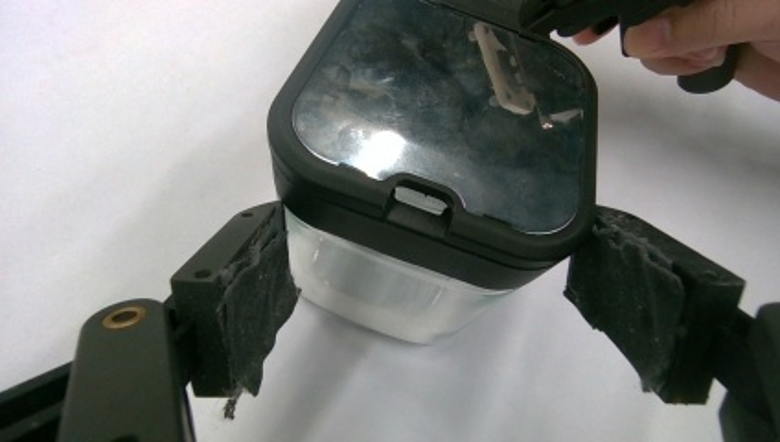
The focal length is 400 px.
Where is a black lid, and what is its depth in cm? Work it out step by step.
Position in the image: (431, 118)
Edges: (284, 86), (593, 189)
Size in pixels = sqrt((593 - 284)**2 + (189 - 86)**2) = 326 px
Physical size ~ 7.0 cm
Distance from the camera = focal length * physical size / size in pixels = 400 * 7.0 / 326 = 8.6 cm
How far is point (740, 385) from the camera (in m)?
0.062
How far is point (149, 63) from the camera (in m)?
0.200
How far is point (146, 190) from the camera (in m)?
0.165
